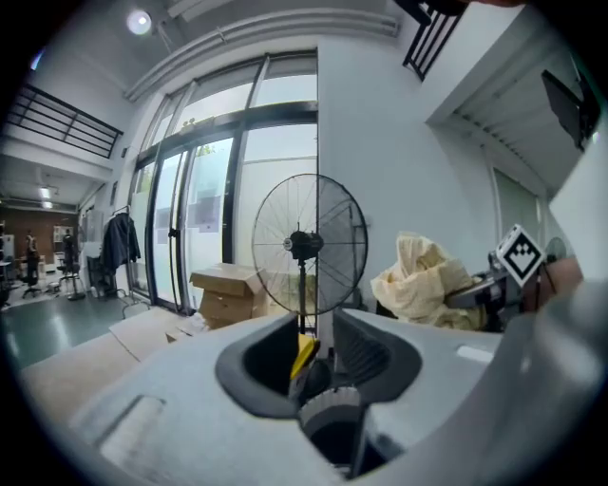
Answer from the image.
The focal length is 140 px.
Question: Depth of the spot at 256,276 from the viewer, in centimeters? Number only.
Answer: 104.2

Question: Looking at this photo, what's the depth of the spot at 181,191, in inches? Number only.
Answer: 56.8

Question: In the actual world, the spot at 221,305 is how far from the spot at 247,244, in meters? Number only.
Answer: 0.667

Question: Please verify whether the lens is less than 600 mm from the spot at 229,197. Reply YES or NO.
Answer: NO

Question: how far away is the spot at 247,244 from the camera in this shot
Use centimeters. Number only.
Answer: 143.1

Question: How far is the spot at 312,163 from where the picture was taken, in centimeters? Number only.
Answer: 138.8

